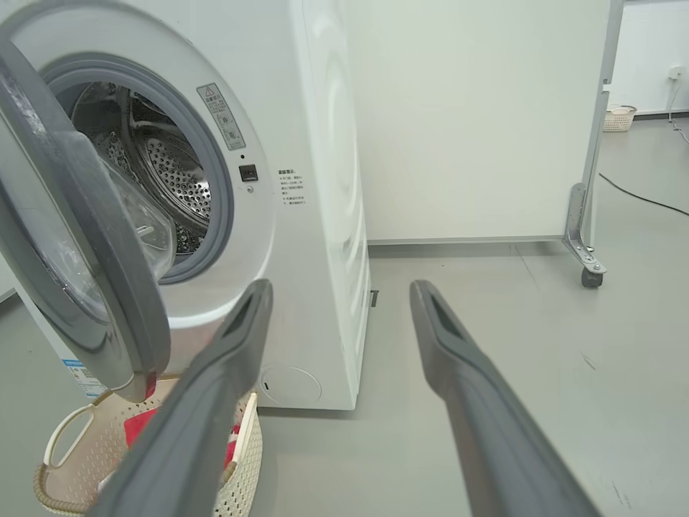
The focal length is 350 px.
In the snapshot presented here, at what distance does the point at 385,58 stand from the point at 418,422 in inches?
31.86

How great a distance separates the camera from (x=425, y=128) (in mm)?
931

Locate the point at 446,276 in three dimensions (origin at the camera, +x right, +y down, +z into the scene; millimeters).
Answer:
(284, 52, 1009)

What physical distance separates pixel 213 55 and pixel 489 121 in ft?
2.426

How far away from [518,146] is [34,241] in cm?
100.2

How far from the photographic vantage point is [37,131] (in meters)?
0.219

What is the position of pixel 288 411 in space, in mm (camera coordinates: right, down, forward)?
(-105, 285, 631)

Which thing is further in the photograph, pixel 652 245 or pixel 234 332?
pixel 652 245

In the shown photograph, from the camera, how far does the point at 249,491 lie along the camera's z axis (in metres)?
0.452

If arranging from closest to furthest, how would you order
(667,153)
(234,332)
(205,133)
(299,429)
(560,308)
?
(234,332) → (205,133) → (299,429) → (560,308) → (667,153)

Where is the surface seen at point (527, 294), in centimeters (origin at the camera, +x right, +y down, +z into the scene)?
(44.4, 9.0, 87.2)

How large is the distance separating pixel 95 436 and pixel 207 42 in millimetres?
559

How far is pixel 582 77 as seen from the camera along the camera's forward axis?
2.725ft

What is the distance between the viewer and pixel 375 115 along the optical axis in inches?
36.86

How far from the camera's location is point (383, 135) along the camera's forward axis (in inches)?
37.61

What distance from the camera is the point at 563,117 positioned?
87.3 cm

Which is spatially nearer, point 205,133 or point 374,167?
point 205,133

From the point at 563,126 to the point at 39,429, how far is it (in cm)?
134.1

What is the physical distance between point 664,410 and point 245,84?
0.754m

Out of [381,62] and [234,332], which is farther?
[381,62]

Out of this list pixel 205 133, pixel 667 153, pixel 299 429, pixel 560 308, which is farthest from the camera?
pixel 667 153

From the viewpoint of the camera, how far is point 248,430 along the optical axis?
441 mm

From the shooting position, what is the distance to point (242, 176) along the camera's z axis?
440mm
